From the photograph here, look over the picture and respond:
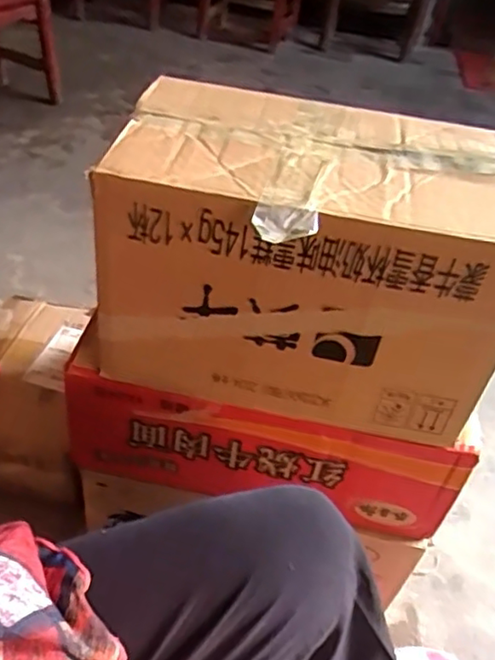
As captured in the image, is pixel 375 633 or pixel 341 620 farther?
pixel 375 633

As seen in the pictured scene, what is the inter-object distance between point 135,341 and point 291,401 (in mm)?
148

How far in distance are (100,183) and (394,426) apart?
1.035 ft

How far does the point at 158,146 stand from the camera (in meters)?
0.505

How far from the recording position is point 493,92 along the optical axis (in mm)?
2310

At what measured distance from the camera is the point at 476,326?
478mm

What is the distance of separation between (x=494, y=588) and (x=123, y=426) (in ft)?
1.861

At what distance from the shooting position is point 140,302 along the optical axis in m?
0.520

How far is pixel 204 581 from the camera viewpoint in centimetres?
32.8

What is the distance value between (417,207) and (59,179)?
123.9cm

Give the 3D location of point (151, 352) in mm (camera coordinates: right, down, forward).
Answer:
(-85, 21, 546)

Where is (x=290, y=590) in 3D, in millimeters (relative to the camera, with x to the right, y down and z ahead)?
(24, 147, 340)

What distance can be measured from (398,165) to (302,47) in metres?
2.210

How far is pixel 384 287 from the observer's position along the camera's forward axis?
471 millimetres

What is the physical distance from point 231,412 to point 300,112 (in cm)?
28.4

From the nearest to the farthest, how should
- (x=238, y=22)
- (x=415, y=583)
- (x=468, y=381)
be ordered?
(x=468, y=381) < (x=415, y=583) < (x=238, y=22)

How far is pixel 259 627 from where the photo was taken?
33.1cm

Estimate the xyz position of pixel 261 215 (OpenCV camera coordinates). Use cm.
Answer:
(0.9, -7.7, 43.7)

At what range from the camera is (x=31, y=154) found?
1.645 m

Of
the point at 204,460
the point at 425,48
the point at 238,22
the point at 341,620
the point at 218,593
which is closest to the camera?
the point at 218,593

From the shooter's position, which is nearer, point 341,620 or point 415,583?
point 341,620

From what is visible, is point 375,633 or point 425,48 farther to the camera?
point 425,48

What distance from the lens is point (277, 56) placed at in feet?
8.191
